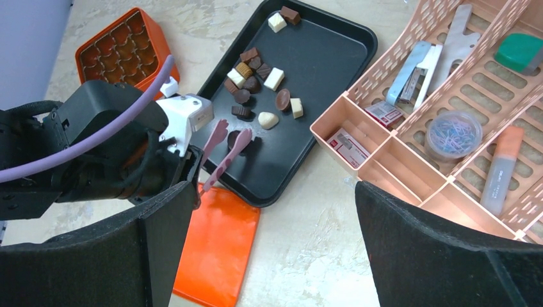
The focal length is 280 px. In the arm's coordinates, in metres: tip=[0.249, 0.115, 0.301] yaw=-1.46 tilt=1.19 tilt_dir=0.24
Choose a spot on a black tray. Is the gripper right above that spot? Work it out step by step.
Black tray: at (323, 49)
Spot straight below the gripper: (335, 218)
Gap right in the picture ≈ -0.004 m
Gap up in the picture ≈ 0.289 m
Picture right, in the arm's axes = (cos(yaw), sin(yaw)) = (cos(-1.46), sin(-1.46)) = (0.111, -0.994)
Picture up, in the arm's axes = (-sin(yaw), cos(yaw)) = (0.994, 0.111)
Move = gap right × picture right + gap up × picture up = -0.004 × (0.111, -0.994) + 0.289 × (0.994, 0.111) = (0.287, 0.036) m
New position = tip + move = (0.249, 0.115) + (0.287, 0.036) = (0.536, 0.151) m
Length of the move = √(0.287² + 0.036²) = 0.289 m
Lined up (within 0.02 m)? 0.289 ≥ 0.02, so no
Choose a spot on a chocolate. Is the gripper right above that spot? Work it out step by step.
Chocolate: at (283, 95)
Spot straight below the gripper: (335, 218)
Gap right in the picture ≈ -0.070 m
Gap up in the picture ≈ 0.200 m
Picture right, in the arm's axes = (cos(yaw), sin(yaw)) = (cos(-1.46), sin(-1.46)) = (0.111, -0.994)
Picture up, in the arm's axes = (-sin(yaw), cos(yaw)) = (0.994, 0.111)
Move = gap right × picture right + gap up × picture up = -0.070 × (0.111, -0.994) + 0.200 × (0.994, 0.111) = (0.191, 0.092) m
New position = tip + move = (0.249, 0.115) + (0.191, 0.092) = (0.440, 0.207) m
Length of the move = √(0.191² + 0.092²) = 0.212 m
Lined up (within 0.02 m)? 0.212 ≥ 0.02, so no
